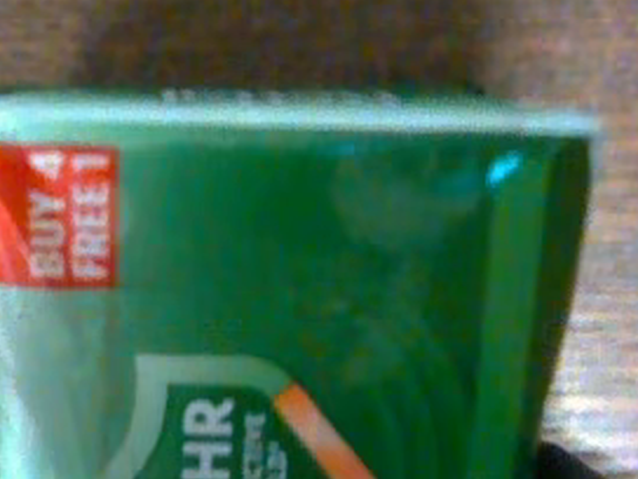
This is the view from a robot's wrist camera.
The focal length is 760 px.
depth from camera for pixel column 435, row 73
It's 89 millimeters away.
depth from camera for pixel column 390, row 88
It's 88 millimeters away.
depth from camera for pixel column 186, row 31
It's 83 millimeters away.
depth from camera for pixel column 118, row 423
It's 61 millimeters away.
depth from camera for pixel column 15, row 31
It's 79 millimeters away.
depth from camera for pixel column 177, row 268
It's 59 millimeters away.
